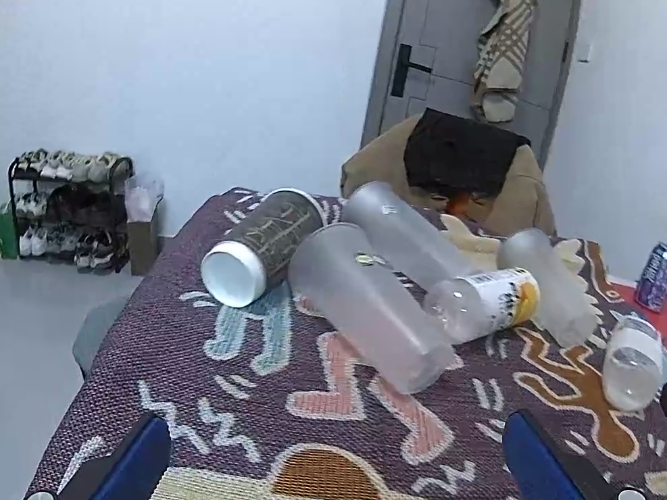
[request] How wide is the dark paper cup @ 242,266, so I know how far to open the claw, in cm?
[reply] The estimated width of the dark paper cup @ 242,266 is 6.3cm.
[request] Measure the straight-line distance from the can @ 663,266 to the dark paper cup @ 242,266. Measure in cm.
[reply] A string stretched from the can @ 663,266 to the dark paper cup @ 242,266 would measure 65.7cm.
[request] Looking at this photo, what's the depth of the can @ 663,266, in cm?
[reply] From the lens, the can @ 663,266 is about 53.6cm away.
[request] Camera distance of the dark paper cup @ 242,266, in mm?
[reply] In camera coordinates, the dark paper cup @ 242,266 has a depth of 360mm.
